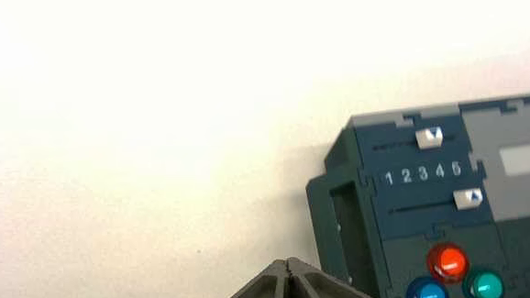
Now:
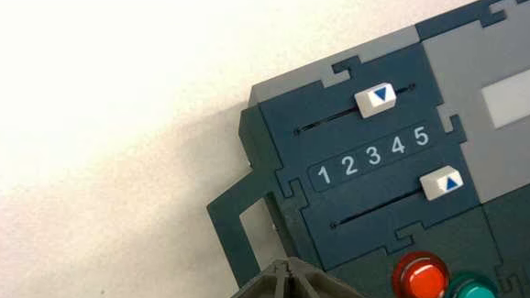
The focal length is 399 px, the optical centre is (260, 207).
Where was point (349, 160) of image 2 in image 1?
[407, 172]
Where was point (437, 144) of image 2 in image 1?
[466, 176]
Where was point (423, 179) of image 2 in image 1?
[455, 192]
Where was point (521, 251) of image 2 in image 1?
[522, 261]
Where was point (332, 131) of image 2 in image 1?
[398, 152]
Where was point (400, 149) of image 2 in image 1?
[441, 173]
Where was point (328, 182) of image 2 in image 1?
[391, 183]
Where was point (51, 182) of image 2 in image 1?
[185, 166]
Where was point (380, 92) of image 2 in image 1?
[433, 131]
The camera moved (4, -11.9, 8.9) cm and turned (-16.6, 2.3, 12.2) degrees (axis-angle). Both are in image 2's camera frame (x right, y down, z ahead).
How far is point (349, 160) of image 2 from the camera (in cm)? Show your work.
Same point in image 1: (407, 172)
Lens distortion: small
Corrected for the turn = (407, 172) rotated by (16.6, -2.3, -12.2) degrees = (376, 19)
Shift in y = 19 - 160 = -141 px
Pixels from centre = 19 - 207 = -188 px
Depth = (focal length · move down - pixels from centre · move ahead) / shift = (399 · (-11.9) - (-188) · 8.9) / (-141) = (-4748.1 - (-1673.2)) / (-141) = -3074.9 / (-141) = 21.8 cm
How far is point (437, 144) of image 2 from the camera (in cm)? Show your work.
Same point in image 1: (466, 176)
Lens distortion: small
Corrected for the turn = (466, 176) rotated by (16.6, -2.3, -12.2) degrees = (438, 11)
Shift in y = 11 - 144 = -133 px
Pixels from centre = 11 - 207 = -196 px
Depth = (focal length · move down - pixels from centre · move ahead) / shift = (399 · (-11.9) - (-196) · 8.9) / (-133) = (-4748.1 - (-1744.4)) / (-133) = -3003.7 / (-133) = 22.6 cm
